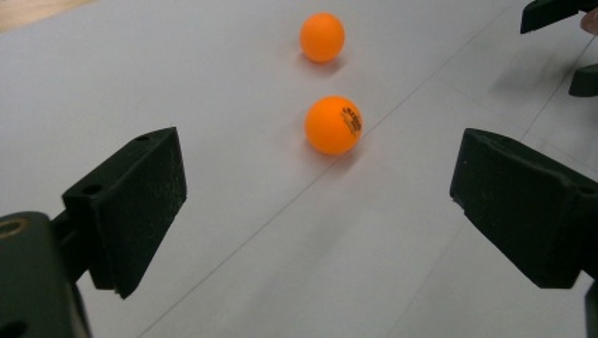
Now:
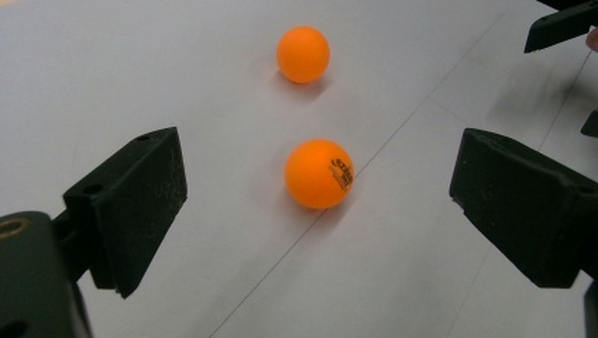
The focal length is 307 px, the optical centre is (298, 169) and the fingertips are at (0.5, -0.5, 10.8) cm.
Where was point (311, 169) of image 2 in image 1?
[326, 117]
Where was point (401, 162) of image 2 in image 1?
[406, 125]
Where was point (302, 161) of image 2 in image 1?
[318, 111]
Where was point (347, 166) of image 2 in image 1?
[356, 115]
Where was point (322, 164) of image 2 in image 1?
[335, 112]
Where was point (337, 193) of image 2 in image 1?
[348, 137]
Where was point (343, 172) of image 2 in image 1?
[352, 119]
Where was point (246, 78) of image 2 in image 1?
[273, 59]
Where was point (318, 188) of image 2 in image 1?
[331, 131]
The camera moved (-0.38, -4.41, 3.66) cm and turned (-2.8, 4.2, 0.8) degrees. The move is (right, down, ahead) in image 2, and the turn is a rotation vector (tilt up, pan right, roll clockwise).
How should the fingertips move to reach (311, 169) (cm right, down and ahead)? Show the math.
Same point in image 1: (326, 117)
Lens distortion: small
With the camera's turn undone = (326, 117) rotated by (2.8, -4.2, -0.8) degrees = (303, 101)
Shift in y = 101 - 169 = -68 px
Pixels from centre = 101 - 169 = -68 px
Depth = (focal length * move down - pixels from centre * move ahead) / shift = (307 * (-4.41) - (-68) * 3.66) / (-68) = (-1353.87 - (-248.88)) / (-68) = -1104.99 / (-68) = 16.2 cm
Right of the camera = (x - centre x) * depth / focal length = (311 - 298) * 16.2 / 307 = 0.7 cm
Down from the camera = (y - centre y) * depth / focal length = (169 - 169) * 16.2 / 307 = 0.0 cm
Offset = (right, down, depth) - fingertips = (0.7, 0.0, 16.2) - (0.5, -0.5, 10.8) = (0.2, 0.5, 5.4) cm
Between the fingers? no
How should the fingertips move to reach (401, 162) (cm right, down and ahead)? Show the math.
Same point in image 1: (406, 125)
Lens distortion: small
With the camera's turn undone = (406, 125) rotated by (2.8, -4.2, -0.8) degrees = (381, 109)
Shift in y = 109 - 162 = -53 px
Pixels from centre = 109 - 169 = -60 px
Depth = (focal length * move down - pixels from centre * move ahead) / shift = (307 * (-4.41) - (-60) * 3.66) / (-53) = (-1353.87 - (-219.6)) / (-53) = -1134.27 / (-53) = 21.4 cm
Right of the camera = (x - centre x) * depth / focal length = (401 - 298) * 21.4 / 307 = 7.2 cm
Down from the camera = (y - centre y) * depth / focal length = (162 - 169) * 21.4 / 307 = -0.5 cm
Offset = (right, down, depth) - fingertips = (7.2, -0.5, 21.4) - (0.5, -0.5, 10.8) = (6.7, 0.0, 10.6) cm
Between the fingers? no
